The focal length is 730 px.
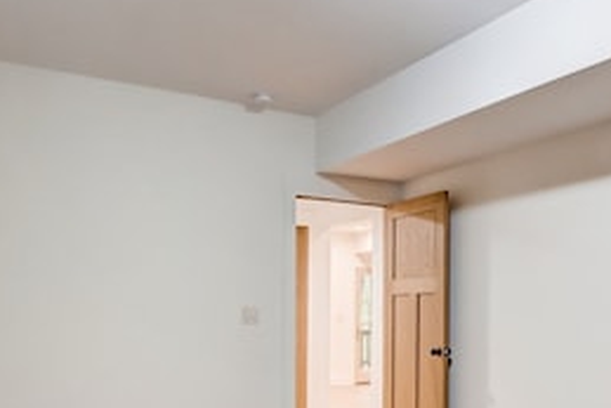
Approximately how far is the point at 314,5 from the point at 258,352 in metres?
2.56

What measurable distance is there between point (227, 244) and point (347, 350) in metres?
7.21

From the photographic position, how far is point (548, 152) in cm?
446

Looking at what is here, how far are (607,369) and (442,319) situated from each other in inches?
57.2

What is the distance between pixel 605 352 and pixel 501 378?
3.08ft

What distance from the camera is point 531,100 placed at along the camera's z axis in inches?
142

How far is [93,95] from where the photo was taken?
5.03m

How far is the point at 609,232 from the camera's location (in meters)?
3.93

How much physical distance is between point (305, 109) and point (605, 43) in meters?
2.75

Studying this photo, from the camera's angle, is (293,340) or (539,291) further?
(293,340)

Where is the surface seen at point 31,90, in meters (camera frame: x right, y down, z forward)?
(-1.62, -0.65, 4.87)

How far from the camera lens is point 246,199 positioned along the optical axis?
5.37 m

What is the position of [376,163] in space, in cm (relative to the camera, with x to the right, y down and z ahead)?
(52, -27, 528)

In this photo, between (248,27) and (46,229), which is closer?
(248,27)

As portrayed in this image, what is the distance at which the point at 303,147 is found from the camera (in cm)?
563

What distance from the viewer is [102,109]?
5.04 metres

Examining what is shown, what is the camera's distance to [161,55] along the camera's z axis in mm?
4511

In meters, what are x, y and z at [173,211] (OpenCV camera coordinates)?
(-0.86, 0.07, 5.14)

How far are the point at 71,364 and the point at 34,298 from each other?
1.52 ft

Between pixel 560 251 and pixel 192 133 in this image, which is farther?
pixel 192 133

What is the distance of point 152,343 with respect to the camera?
494 centimetres
